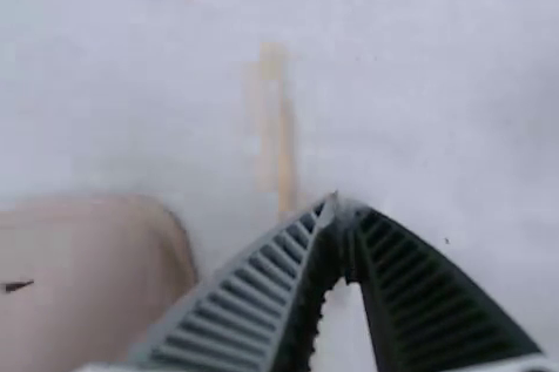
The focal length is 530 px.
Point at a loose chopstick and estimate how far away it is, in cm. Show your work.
Pixel: (276, 130)
Edges: (255, 132), (295, 128)
Span in the image = √((295 - 255)² + (132 - 128)²) = 40 px
Real span ≈ 1.3 cm
Depth = focal length · real span / span in the image = 530 · 1.3 / 40 = 17.2 cm
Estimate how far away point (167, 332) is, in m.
0.089
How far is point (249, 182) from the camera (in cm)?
18.0
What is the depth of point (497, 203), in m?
0.178
